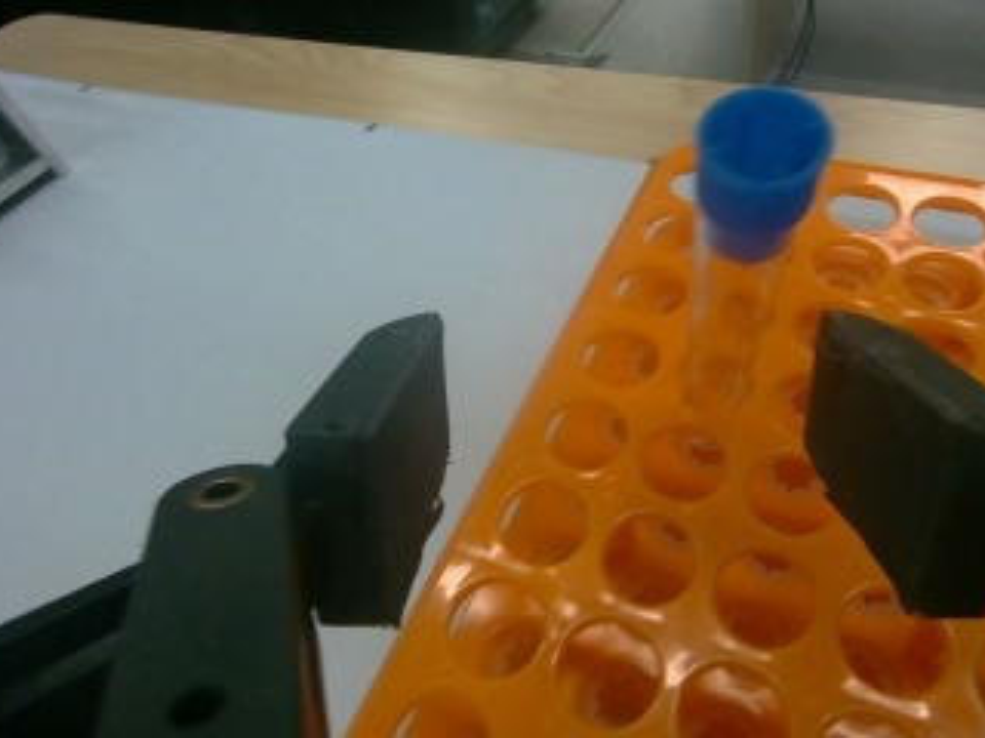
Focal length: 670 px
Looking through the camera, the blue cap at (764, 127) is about eight centimetres away.
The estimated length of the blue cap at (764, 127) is two centimetres.
